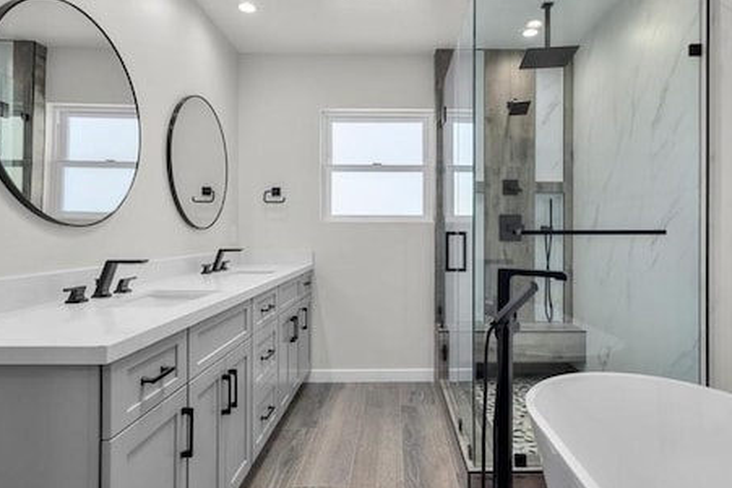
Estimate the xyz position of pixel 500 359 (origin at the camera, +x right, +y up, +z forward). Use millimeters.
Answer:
(531, -448, 1771)

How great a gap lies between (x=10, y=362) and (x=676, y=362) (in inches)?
99.4

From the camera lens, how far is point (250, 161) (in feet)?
11.7

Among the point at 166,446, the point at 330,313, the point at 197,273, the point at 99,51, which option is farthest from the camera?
the point at 330,313

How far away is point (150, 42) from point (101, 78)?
1.69ft

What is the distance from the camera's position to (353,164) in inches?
143

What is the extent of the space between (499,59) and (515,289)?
1.12 meters

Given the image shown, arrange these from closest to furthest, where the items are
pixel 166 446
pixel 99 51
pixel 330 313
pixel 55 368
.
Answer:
pixel 55 368
pixel 166 446
pixel 99 51
pixel 330 313

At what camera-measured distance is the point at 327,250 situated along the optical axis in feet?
11.7

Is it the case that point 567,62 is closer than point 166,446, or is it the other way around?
point 166,446

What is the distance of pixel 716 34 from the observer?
191 cm

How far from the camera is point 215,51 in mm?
3129

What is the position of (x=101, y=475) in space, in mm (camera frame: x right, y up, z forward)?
(-597, -527, 1103)

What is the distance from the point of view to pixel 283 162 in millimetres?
3573

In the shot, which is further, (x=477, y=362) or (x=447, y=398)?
(x=447, y=398)

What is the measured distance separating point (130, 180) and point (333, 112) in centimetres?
181

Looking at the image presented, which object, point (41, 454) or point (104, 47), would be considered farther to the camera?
point (104, 47)

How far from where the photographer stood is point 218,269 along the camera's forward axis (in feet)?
9.63

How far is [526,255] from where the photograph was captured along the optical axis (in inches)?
86.7

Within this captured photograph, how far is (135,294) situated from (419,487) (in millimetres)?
1505

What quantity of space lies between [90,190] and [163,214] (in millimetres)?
606

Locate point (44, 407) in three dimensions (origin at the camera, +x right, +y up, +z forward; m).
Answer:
(-0.72, -0.37, 1.10)

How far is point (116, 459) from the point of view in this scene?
1118 mm
